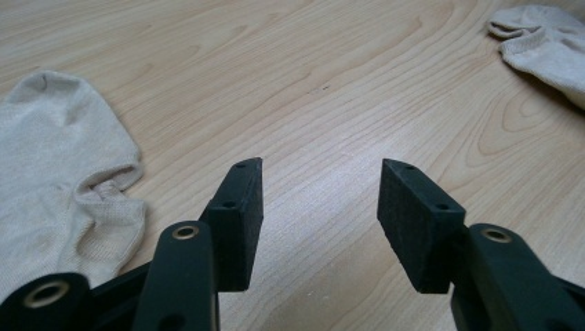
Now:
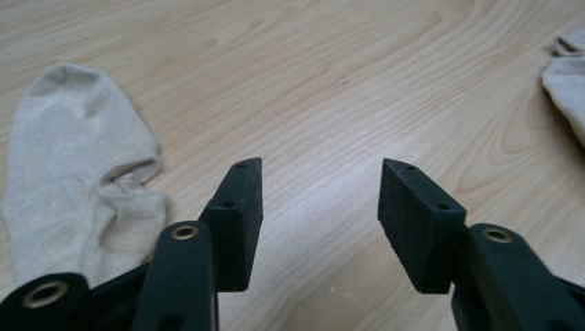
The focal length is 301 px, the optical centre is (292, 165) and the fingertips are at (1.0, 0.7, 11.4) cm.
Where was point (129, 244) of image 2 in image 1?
[108, 251]
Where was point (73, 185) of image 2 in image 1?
[51, 193]
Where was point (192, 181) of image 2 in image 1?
[173, 187]
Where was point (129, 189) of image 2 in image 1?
[108, 196]
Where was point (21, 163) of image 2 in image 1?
out of view
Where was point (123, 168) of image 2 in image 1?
[103, 175]
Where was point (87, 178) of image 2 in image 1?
[66, 186]
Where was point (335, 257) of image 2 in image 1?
[315, 259]
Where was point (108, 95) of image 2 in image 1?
[89, 102]
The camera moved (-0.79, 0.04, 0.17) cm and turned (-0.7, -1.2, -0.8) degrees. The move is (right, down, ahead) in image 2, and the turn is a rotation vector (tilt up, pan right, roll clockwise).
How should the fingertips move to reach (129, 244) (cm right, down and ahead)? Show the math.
Match in image 1: (108, 251)
Lens distortion: small, but there's too little parallax to triangulate reliably
Depth ≈ 14.5 cm
Right of the camera = (x − centre x) × depth / focal length = (129 − 292) × 14.5 / 301 = -7.9 cm
Down from the camera = (y − centre y) × depth / focal length = (244 − 165) × 14.5 / 301 = 3.8 cm
From the fingertips = (right, down, depth) − fingertips = (-7.9, 3.8, 14.5) − (1.0, 0.7, 11.4) = (-8.9, 3.1, 3.1) cm
Between the fingers? no
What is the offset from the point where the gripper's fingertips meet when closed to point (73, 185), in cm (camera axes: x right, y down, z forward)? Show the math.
Match in image 1: (51, 193)
Lens distortion: small, but there's too little parallax to triangulate reliably
Depth ≈ 16.2 cm
Right of the camera = (x − centre x) × depth / focal length = (73 − 292) × 16.2 / 301 = -11.8 cm
Down from the camera = (y − centre y) × depth / focal length = (185 − 165) × 16.2 / 301 = 1.1 cm
From the fingertips = (right, down, depth) − fingertips = (-11.8, 1.1, 16.2) − (1.0, 0.7, 11.4) = (-12.8, 0.4, 4.8) cm
Between the fingers? no
